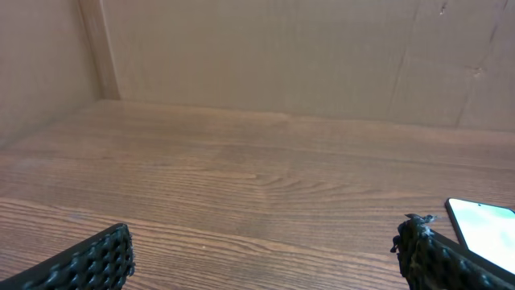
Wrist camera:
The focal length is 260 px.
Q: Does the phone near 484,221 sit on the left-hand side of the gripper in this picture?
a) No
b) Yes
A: a
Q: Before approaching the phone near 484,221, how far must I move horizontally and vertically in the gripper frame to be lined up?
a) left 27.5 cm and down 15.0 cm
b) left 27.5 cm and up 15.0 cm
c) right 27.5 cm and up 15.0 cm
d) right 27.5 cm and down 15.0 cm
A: d
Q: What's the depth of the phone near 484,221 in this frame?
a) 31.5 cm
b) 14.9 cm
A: a
